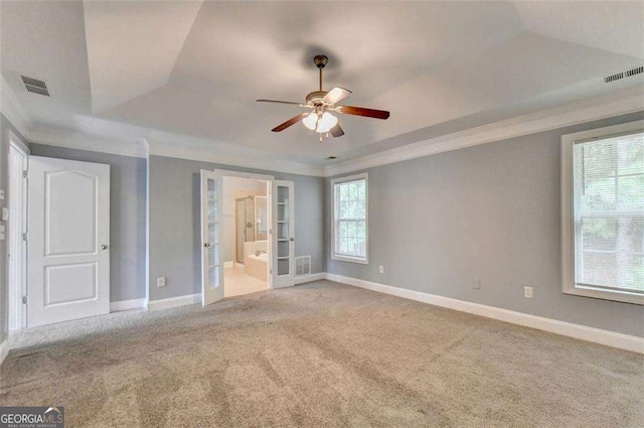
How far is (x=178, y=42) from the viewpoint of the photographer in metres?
2.08

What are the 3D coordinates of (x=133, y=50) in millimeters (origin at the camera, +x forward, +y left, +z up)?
(2090, 1388, 1199)

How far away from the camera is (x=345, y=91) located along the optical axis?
1.99 meters

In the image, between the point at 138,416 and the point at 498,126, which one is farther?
the point at 498,126

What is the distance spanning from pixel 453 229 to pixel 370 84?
2376mm

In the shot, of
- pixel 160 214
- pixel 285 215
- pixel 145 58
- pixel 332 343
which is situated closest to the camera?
pixel 145 58

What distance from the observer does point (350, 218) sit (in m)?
5.65

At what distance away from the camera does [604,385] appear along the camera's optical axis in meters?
2.13

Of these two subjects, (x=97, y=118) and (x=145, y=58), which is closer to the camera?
(x=145, y=58)

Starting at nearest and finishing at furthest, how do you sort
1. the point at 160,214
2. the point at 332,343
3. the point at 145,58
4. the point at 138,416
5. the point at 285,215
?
the point at 138,416 → the point at 145,58 → the point at 332,343 → the point at 160,214 → the point at 285,215

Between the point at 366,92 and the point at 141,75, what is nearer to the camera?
the point at 141,75

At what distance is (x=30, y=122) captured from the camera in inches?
128

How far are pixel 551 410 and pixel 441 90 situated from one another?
2.73 meters

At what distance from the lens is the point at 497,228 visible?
3588 mm

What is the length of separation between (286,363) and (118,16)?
2.79 metres

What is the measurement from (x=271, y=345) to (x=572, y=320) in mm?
3173

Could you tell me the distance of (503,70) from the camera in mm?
2471

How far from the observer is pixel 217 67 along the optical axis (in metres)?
2.44

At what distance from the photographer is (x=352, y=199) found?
563cm

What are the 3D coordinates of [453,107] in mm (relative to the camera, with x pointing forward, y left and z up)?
(3117, -1441, 1170)

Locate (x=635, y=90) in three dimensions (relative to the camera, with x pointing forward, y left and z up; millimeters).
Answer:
(2629, -2901, 1145)

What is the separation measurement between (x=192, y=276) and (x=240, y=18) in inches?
146
